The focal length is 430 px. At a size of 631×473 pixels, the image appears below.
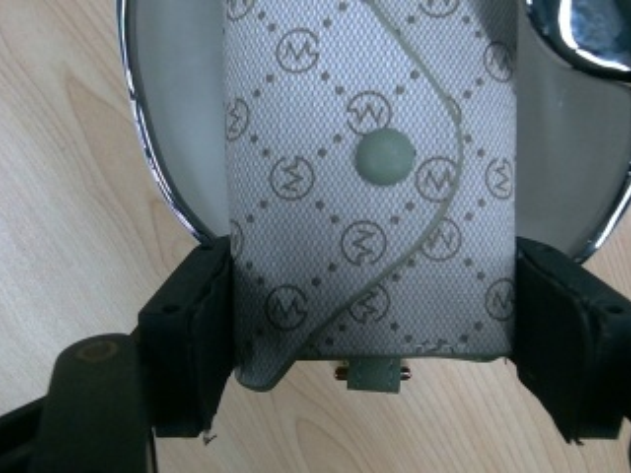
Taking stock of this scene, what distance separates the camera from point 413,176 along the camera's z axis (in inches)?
3.10

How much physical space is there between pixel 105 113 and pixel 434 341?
15.7cm

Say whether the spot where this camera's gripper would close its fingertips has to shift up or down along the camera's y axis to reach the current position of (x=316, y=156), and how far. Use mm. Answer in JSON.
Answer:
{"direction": "up", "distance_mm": 21}

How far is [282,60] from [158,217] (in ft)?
0.412

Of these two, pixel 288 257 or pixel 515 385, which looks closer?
pixel 288 257

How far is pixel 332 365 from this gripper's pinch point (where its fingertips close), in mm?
113

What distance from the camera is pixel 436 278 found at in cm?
8.1

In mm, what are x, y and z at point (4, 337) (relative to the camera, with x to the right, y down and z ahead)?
(-132, 43, 188)

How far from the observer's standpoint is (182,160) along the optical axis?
0.118 metres

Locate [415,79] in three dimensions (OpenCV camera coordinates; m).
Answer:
(0.018, -0.029, 0.077)

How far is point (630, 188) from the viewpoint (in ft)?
0.307

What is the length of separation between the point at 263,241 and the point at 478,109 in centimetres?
4.7

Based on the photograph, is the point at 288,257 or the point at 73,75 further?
the point at 73,75

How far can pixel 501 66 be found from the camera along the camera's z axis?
7.8 cm

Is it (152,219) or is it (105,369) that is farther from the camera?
(152,219)

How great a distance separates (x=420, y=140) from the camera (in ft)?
0.256

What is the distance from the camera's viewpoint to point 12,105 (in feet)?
0.558

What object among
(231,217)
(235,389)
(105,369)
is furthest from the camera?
(235,389)

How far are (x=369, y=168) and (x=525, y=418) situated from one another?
0.711 ft

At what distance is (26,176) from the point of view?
0.176m

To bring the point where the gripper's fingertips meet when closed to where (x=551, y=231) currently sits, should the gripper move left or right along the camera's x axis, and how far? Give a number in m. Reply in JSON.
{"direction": "right", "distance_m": 0.042}

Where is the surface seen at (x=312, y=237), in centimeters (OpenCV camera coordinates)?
(0.0, 0.0, 8.1)

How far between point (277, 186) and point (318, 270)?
18 mm

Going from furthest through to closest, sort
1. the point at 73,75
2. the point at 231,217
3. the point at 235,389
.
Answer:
1. the point at 235,389
2. the point at 73,75
3. the point at 231,217

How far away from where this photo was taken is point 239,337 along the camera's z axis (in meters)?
0.087

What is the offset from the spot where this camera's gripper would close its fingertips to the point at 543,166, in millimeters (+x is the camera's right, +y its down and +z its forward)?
(50, -26, 4)

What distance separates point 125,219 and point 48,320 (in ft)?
0.182
